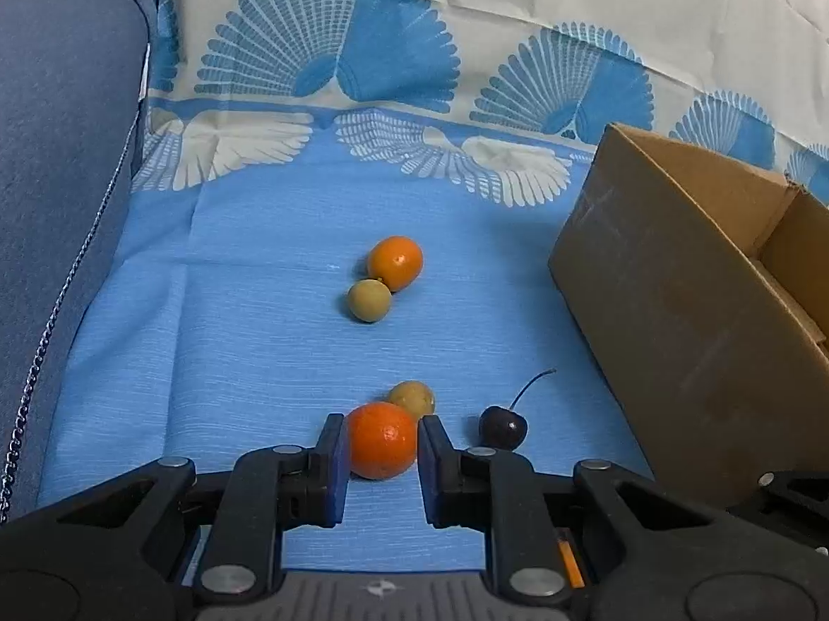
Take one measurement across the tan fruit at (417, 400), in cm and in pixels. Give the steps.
Real size ≈ 2.5 cm
Opposite edges: (395, 385), (434, 411)
Size in pixels = √((434 − 395)² + (411 − 385)²) = 47 px
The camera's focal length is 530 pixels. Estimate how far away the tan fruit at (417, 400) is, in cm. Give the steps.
Distance = focal length × real size ÷ size in pixels = 530 × 2.5 ÷ 47 = 28.2 cm
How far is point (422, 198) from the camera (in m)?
0.457
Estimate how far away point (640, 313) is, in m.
0.316
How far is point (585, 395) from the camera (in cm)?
33.2
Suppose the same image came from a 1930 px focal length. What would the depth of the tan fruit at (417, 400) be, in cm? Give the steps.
Distance = focal length × real size ÷ size in pixels = 1930 × 2.5 ÷ 47 = 102.7 cm
